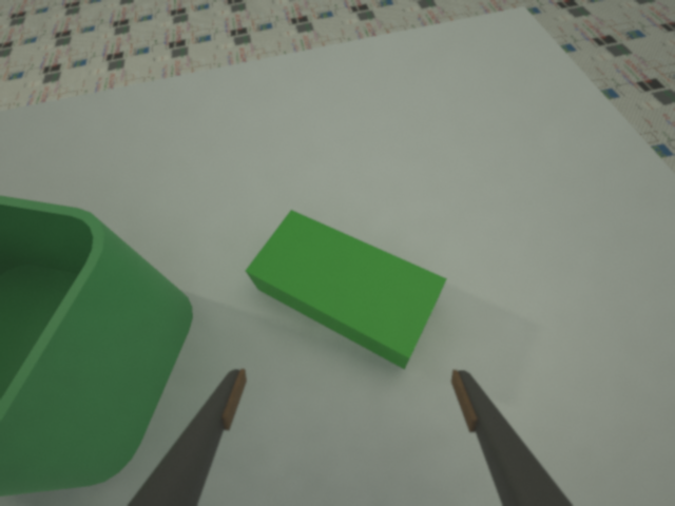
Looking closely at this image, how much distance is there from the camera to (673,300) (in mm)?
200

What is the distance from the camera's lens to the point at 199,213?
0.839 feet

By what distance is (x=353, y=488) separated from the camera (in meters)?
0.169

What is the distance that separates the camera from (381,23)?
188.2cm

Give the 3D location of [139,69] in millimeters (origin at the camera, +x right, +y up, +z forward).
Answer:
(-1020, 949, 1852)

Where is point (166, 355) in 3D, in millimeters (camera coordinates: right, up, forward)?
(-93, -56, 194)

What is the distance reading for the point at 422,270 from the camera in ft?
0.627

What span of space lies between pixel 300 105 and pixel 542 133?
19.1 cm

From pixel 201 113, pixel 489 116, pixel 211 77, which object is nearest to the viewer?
pixel 489 116

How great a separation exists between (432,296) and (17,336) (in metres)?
0.246

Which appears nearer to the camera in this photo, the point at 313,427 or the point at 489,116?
the point at 313,427

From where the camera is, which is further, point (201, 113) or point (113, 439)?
point (201, 113)

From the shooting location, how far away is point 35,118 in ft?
1.060

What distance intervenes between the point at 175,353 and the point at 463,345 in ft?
0.527

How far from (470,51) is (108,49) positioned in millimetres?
2342

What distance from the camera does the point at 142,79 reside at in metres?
1.805

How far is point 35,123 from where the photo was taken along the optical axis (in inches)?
12.58
